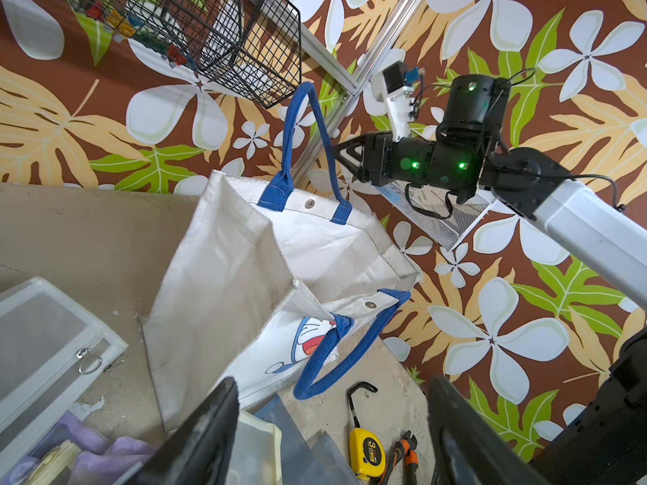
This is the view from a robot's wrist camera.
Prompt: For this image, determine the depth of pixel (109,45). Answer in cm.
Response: About 37.0 cm.

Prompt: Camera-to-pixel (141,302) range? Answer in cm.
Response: About 38.3 cm.

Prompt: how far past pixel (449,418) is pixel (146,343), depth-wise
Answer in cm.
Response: About 27.1 cm.

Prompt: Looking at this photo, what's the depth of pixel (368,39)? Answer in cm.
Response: About 66.1 cm.

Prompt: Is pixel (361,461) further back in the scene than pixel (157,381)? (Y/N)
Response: Y.

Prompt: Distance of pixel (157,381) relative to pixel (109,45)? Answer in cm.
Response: About 41.0 cm.

